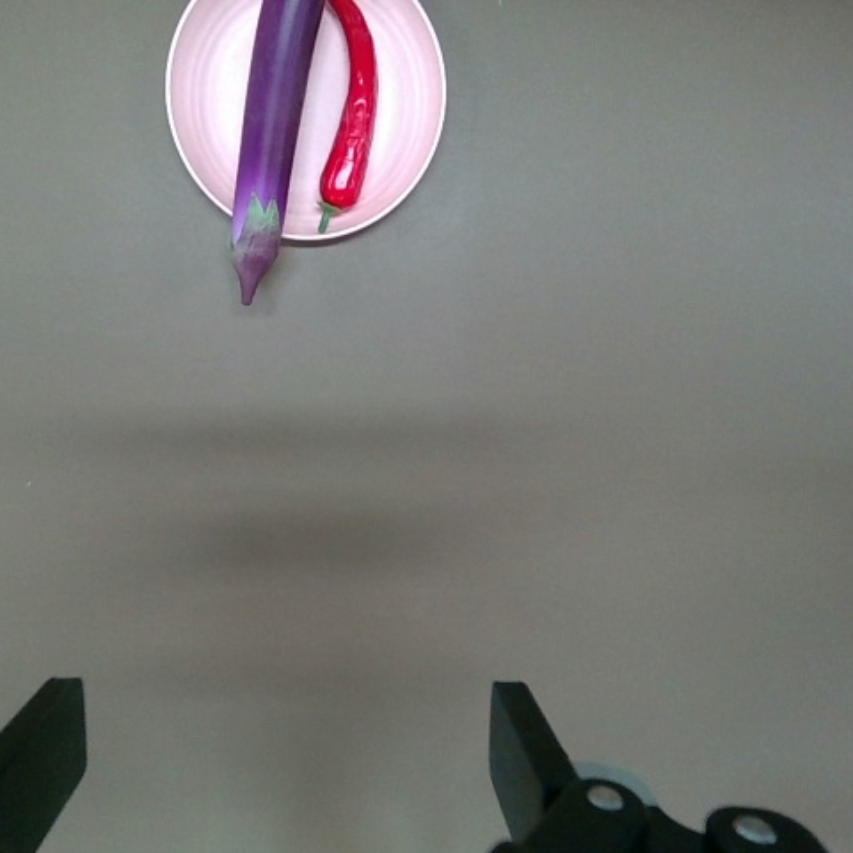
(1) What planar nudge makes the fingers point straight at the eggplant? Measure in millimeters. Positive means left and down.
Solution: (40, -190)
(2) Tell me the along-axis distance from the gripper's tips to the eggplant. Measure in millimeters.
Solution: 316
